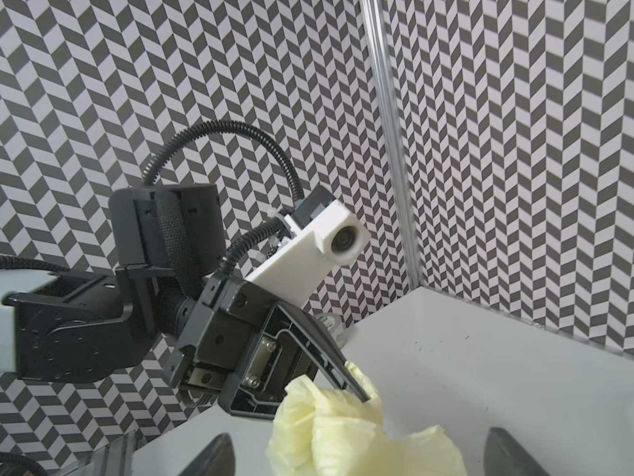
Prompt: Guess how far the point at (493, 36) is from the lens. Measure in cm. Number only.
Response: 51.2

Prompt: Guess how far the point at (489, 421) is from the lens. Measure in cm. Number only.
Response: 40.4

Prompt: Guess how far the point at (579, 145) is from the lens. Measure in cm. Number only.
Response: 44.2

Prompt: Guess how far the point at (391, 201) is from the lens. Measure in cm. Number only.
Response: 85.5

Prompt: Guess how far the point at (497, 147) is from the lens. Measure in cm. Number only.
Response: 55.8

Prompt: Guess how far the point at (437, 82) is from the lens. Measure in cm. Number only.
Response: 63.8

